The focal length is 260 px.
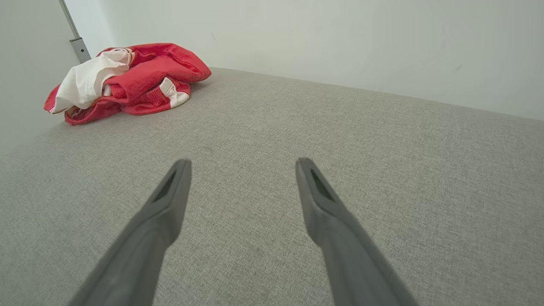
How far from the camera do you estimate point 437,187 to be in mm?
217

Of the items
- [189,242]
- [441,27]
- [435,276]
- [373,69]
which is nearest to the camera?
[435,276]

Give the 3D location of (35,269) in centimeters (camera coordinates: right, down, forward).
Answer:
(-21.1, 10.4, 20.8)

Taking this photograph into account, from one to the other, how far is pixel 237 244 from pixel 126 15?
1.04 m

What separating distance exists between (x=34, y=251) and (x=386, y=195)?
32.4cm

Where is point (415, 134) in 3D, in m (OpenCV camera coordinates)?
(0.148, -0.019, 0.279)

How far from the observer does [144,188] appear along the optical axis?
254mm

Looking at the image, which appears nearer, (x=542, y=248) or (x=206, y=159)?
(x=542, y=248)

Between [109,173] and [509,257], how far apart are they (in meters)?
0.36

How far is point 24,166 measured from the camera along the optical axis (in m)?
0.33

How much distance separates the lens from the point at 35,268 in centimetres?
20.9

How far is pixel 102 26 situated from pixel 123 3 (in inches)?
7.71

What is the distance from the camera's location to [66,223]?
0.784 feet

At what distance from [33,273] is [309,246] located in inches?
9.50

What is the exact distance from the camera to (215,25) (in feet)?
2.36

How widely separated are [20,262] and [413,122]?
0.42 m

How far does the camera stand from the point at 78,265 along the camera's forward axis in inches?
8.02

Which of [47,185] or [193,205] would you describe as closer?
[193,205]

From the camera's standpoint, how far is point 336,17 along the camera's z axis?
0.55 metres

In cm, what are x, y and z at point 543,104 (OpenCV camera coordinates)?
(44.2, -8.0, 43.7)

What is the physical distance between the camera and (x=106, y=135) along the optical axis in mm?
349

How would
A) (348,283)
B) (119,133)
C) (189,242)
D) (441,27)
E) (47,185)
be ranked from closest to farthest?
(348,283) → (189,242) → (47,185) → (119,133) → (441,27)

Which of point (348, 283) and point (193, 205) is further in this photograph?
point (193, 205)
